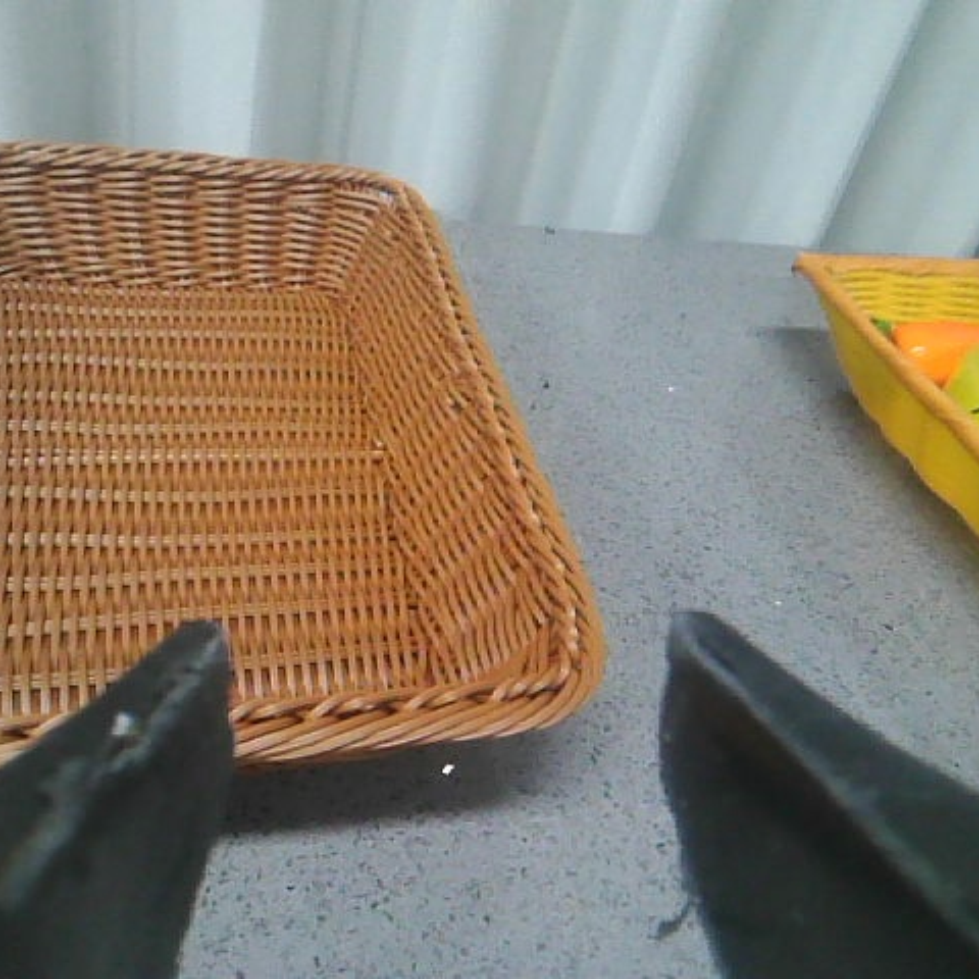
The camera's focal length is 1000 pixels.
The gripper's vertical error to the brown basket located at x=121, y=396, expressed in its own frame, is 5.4 centimeters down.
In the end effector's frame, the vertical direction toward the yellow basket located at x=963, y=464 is down.
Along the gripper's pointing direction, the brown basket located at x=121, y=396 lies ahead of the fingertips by 30.1 centimeters.
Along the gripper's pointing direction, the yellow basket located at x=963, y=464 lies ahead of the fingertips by 31.4 centimeters.
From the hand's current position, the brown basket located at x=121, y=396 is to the left.
